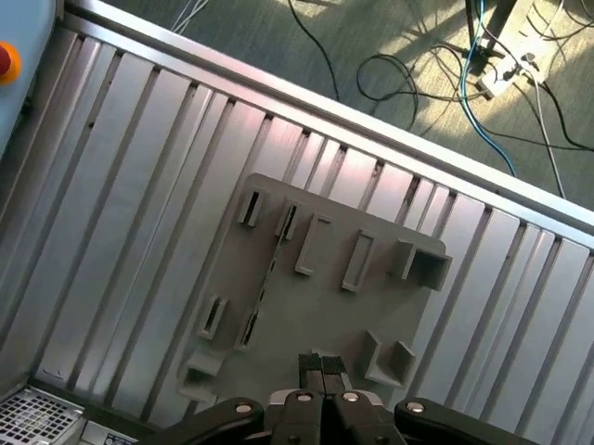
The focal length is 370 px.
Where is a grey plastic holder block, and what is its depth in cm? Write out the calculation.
Pixel: (312, 273)
Edges: (207, 280), (412, 352)
Size in the image = √((412 − 207)² + (352 − 280)²) = 217 px
True size ≈ 20.2 cm
Distance from the camera = focal length × true size ÷ size in the image = 370 × 20.2 ÷ 217 = 34.4 cm
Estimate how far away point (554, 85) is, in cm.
120.6
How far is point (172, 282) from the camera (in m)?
0.360
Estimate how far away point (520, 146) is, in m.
1.211
